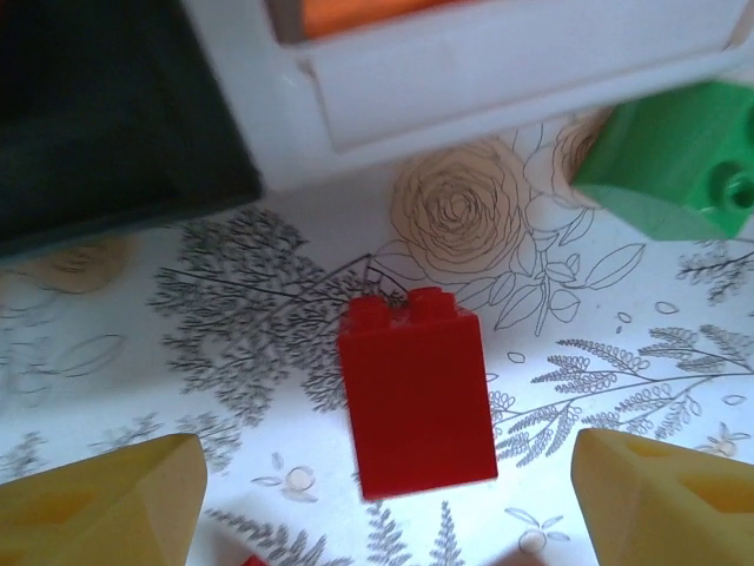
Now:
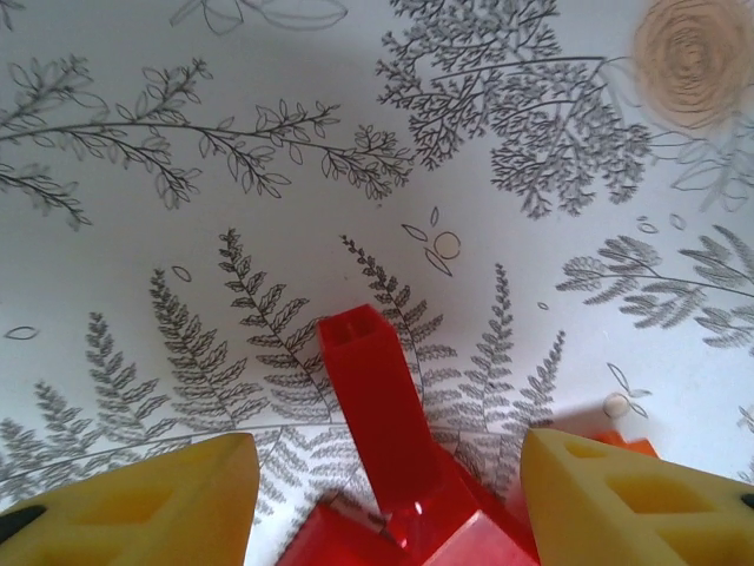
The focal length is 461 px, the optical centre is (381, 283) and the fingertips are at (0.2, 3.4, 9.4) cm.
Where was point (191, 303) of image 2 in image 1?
out of view
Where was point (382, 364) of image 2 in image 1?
out of view
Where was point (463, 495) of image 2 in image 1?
out of view
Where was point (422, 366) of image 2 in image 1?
out of view
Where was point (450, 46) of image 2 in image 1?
[222, 318]
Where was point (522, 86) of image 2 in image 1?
[304, 317]
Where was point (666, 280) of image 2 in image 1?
[528, 413]
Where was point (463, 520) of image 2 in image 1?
out of view
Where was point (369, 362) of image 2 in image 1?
out of view
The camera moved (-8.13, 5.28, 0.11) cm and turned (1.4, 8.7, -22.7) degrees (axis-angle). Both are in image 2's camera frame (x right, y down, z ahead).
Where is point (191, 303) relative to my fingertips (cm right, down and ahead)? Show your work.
Match in image 1: out of view, so can't triangulate
Depth ≈ 11.4 cm
Right of the camera = (x − centre x) × depth ÷ focal length = (191 − 381) × 11.4 ÷ 461 = -4.7 cm
Down from the camera = (y − centre y) × depth ÷ focal length = (303 − 283) × 11.4 ÷ 461 = 0.5 cm
From the fingertips = (right, down, depth) − fingertips = (-4.7, 0.5, 11.4) − (0.2, 3.4, 9.4) = (-4.9, -2.9, 2.0) cm
Between the fingers? no
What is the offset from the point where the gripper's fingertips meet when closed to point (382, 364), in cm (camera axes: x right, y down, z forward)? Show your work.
Match in image 1: out of view, so can't triangulate
Depth ≈ 9.2 cm
Right of the camera = (x − centre x) × depth ÷ focal length = (382 − 381) × 9.2 ÷ 461 = 0.0 cm
Down from the camera = (y − centre y) × depth ÷ focal length = (364 − 283) × 9.2 ÷ 461 = 1.6 cm
From the fingertips = (right, down, depth) − fingertips = (0.0, 1.6, 9.2) − (0.2, 3.4, 9.4) = (-0.2, -1.8, -0.2) cm
Between the fingers? maybe
